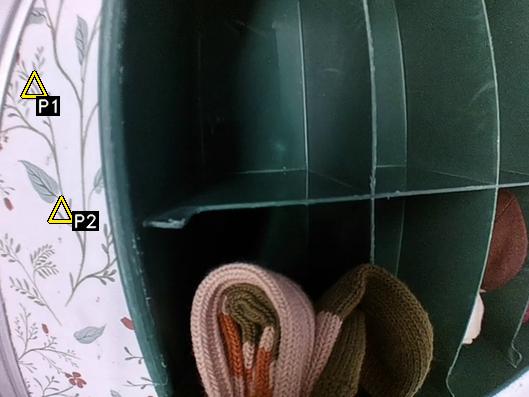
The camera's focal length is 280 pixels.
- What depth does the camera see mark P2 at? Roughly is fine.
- About 13 cm.
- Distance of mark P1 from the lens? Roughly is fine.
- Estimated at 11 cm.
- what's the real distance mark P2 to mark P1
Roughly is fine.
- My estimate is 7 cm.
